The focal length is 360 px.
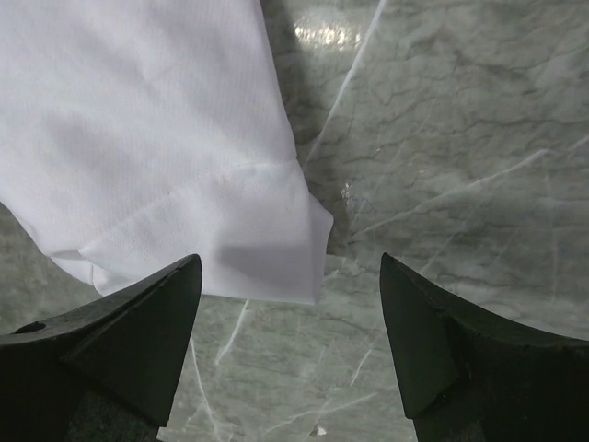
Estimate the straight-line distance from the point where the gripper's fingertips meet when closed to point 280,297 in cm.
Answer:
2.0

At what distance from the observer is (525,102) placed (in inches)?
5.43

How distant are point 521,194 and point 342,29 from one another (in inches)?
3.98

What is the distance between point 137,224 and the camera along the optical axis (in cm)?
15.8

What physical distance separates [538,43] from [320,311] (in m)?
0.156

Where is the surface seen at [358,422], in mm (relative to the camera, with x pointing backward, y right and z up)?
(-222, 35, -125)

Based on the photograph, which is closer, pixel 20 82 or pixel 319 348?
pixel 20 82

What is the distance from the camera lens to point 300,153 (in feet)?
0.571

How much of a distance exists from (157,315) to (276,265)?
0.061 meters

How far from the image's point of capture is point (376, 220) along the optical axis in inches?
6.84

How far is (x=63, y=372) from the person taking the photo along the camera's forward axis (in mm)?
65

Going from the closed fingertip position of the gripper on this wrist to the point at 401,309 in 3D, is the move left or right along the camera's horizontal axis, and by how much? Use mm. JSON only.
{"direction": "right", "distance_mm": 37}

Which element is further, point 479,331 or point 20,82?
point 20,82

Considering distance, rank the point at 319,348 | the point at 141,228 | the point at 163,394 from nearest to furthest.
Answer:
1. the point at 163,394
2. the point at 141,228
3. the point at 319,348

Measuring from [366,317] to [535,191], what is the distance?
0.328 feet

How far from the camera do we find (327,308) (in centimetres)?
20.0

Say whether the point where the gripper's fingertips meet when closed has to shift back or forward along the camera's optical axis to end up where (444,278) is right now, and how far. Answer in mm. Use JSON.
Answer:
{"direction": "forward", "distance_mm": 23}

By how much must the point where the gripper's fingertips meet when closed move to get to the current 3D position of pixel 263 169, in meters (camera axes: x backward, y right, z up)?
(0.001, -0.010, 0.039)

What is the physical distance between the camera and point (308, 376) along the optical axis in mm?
222

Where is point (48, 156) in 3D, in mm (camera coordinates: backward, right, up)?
(-152, -108, 27)

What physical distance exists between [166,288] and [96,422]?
0.136 feet

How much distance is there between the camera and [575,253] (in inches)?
5.91

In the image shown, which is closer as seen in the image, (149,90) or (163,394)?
(163,394)

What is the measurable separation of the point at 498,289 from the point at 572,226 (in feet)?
0.134

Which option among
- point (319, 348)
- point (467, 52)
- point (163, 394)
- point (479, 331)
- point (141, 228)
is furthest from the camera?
point (319, 348)

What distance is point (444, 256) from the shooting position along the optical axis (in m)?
0.169

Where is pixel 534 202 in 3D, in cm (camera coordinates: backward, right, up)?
(-14.9, 9.6, 0.7)
